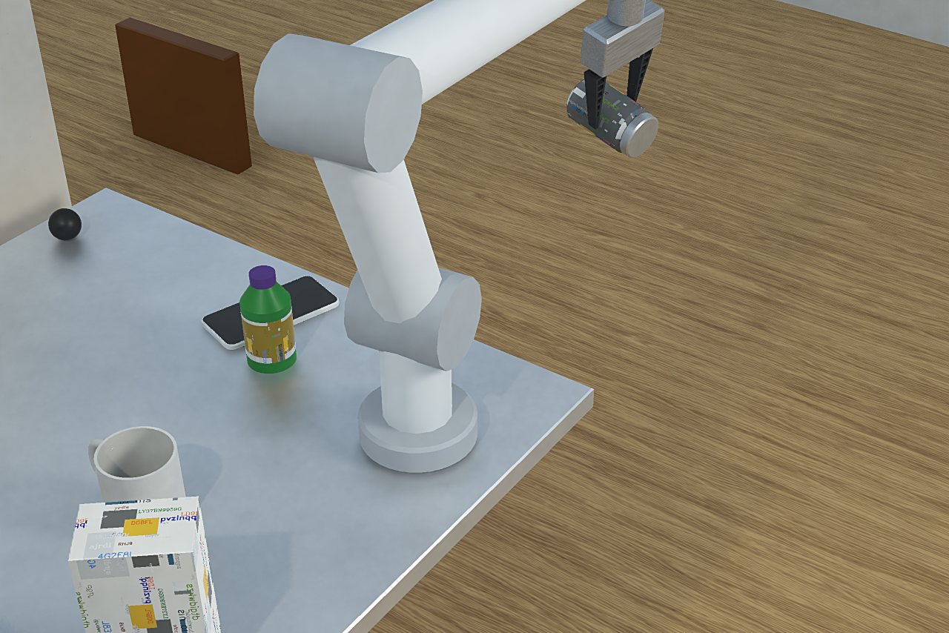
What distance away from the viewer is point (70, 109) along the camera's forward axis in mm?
4135

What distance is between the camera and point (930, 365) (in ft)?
10.09

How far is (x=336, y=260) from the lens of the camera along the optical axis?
3.44 metres

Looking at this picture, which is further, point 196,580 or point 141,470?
point 141,470

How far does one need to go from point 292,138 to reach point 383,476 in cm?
44.4

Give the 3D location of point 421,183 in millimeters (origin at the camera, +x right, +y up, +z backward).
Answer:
(-145, 363, -3757)

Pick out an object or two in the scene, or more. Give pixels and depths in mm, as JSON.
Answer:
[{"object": "ball", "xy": [64, 224], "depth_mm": 1811}, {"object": "bottle", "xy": [268, 322], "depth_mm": 1557}]

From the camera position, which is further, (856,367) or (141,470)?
(856,367)

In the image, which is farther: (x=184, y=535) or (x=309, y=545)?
(x=309, y=545)

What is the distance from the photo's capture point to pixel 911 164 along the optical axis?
3.83m

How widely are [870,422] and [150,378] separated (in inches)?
71.04

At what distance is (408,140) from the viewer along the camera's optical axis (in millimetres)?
1180

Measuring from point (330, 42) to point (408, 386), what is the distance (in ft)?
1.34

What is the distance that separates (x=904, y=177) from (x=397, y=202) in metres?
2.83

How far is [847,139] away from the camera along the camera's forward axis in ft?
12.94

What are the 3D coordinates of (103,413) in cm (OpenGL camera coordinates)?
(-41.6, -10.9, -154.1)

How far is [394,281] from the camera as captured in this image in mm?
1307

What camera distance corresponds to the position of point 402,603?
2.51 meters
